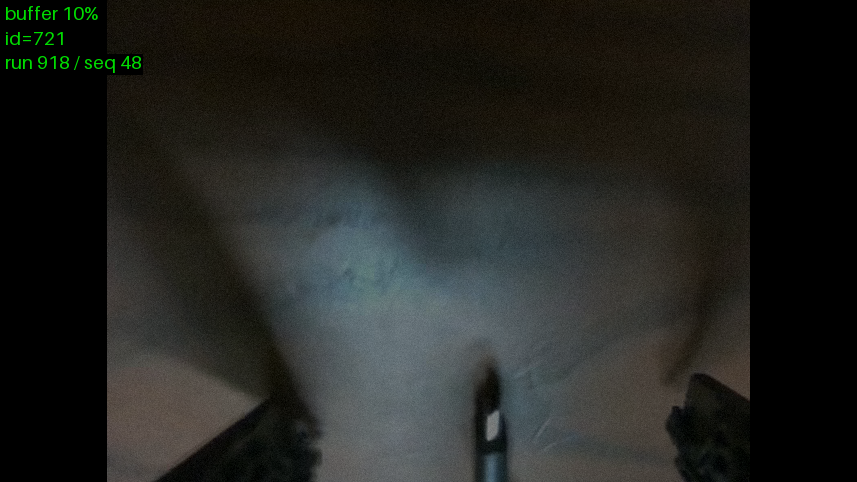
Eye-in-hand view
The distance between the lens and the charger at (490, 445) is 107 millimeters.
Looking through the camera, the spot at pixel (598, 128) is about 68 millimeters away.
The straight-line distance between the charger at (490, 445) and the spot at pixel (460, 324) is 34 millimeters.
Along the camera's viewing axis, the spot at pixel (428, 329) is 90 millimeters out.
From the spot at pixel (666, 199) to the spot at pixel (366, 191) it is 44 millimeters.
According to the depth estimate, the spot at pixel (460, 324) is 89 millimeters from the camera.
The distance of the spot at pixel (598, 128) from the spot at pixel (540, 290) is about 29 millimeters.
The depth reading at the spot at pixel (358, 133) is 68 millimeters.
